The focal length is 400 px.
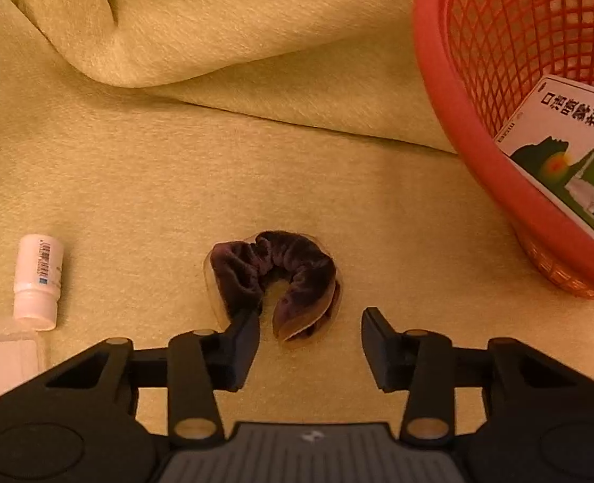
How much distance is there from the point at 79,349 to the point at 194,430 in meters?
0.15

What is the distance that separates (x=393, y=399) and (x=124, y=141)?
0.23 meters

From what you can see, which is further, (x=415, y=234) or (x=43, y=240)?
(x=415, y=234)

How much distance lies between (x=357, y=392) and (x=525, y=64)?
0.648 feet

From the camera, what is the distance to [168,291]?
20.0 cm

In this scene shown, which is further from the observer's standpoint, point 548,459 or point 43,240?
point 43,240

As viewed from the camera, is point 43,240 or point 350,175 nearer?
point 43,240

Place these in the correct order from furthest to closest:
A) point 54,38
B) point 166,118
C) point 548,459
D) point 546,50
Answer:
point 166,118, point 54,38, point 546,50, point 548,459

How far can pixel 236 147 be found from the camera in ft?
0.84

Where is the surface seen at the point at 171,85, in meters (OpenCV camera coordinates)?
(-0.089, -0.108, 0.260)

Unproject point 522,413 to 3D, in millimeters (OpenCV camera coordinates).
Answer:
(40, 32, 61)

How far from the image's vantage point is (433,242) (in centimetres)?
22.8

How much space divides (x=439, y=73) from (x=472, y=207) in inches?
6.19

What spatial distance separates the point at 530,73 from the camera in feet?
0.62

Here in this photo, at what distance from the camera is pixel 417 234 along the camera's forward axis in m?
0.23

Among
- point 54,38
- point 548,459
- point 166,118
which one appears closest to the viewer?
point 548,459

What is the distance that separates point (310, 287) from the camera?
174 millimetres

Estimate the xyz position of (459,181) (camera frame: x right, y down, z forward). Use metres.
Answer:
(0.109, -0.040, 0.255)

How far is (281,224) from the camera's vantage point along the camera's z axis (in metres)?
0.23

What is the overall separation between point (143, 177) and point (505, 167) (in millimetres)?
208

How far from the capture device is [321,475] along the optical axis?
0.174ft

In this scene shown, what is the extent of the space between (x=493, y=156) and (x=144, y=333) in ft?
0.56

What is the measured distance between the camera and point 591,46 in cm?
16.9
